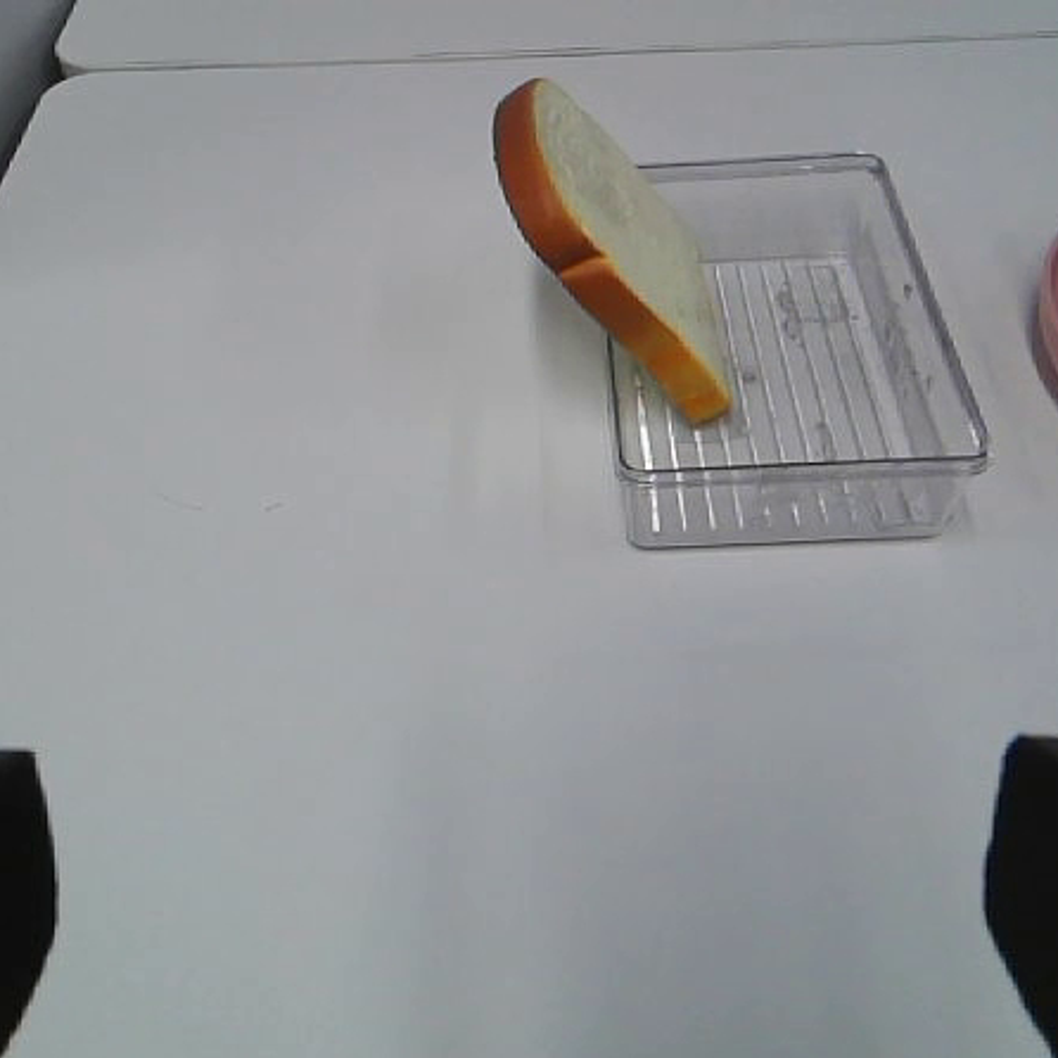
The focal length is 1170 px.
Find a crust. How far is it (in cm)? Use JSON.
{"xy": [532, 195], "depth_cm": 42.2}
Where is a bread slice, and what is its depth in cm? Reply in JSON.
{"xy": [596, 219], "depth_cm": 44.0}
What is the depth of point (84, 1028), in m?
0.345
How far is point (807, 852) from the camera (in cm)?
37.2
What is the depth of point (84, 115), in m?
0.673
